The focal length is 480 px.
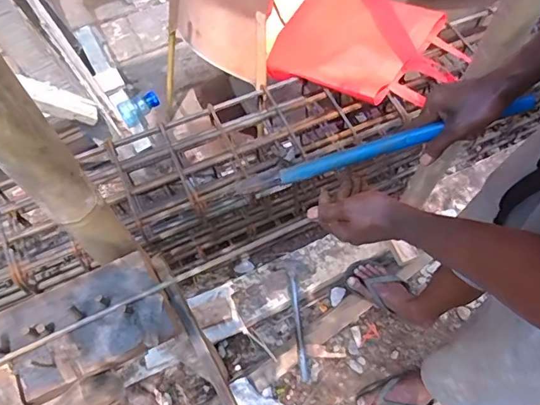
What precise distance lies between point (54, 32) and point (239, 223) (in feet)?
1.910

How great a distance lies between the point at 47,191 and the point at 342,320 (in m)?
0.924

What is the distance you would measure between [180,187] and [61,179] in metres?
0.670

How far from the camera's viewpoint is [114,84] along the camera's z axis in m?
1.354

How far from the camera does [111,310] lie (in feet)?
1.980

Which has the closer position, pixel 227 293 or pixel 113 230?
pixel 113 230

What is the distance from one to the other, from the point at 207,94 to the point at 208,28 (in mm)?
549

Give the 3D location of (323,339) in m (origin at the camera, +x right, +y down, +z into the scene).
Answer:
(0.145, 0.369, 1.258)

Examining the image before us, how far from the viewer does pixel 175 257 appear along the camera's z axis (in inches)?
45.12

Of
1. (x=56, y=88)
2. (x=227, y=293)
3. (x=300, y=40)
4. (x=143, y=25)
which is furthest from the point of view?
(x=143, y=25)

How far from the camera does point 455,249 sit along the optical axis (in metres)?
0.471

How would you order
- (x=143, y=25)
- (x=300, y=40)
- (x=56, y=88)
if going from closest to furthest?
(x=56, y=88), (x=300, y=40), (x=143, y=25)

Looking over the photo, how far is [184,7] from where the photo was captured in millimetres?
1184

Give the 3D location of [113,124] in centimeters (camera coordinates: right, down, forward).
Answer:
(-37.8, -18.7, 119.4)

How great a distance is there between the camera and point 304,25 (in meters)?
1.171

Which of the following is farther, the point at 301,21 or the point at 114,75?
the point at 114,75

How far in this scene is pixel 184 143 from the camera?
110.0 cm

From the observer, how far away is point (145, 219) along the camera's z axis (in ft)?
3.385

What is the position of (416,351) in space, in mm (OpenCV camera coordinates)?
(398, 405, 1251)

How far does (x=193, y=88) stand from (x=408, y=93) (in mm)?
850

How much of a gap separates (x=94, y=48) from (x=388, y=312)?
1126mm

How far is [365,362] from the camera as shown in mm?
1240

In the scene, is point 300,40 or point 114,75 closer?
point 300,40
